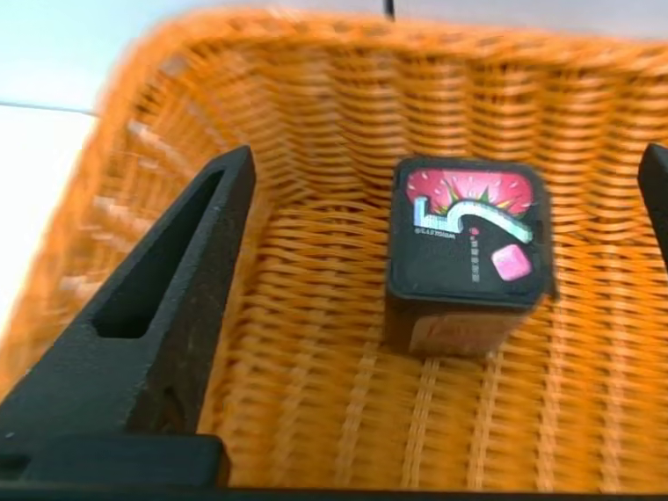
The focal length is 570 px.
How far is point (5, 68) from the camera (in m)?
0.263
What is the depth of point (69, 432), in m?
0.063
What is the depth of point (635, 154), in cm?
21.2
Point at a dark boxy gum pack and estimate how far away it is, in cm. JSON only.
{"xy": [471, 271], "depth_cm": 15.1}
